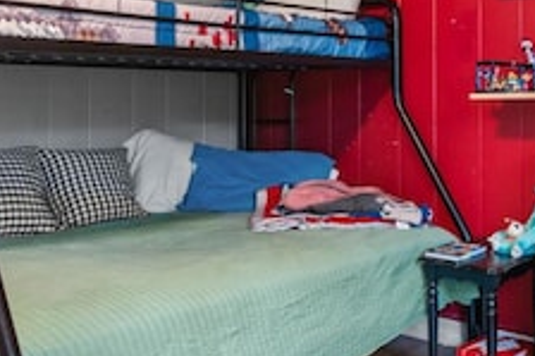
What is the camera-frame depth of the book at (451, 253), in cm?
264.8
